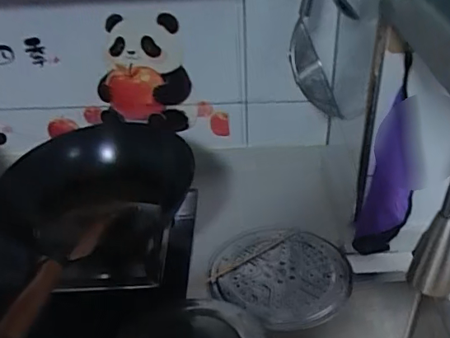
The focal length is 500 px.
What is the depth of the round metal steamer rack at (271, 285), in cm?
88.9
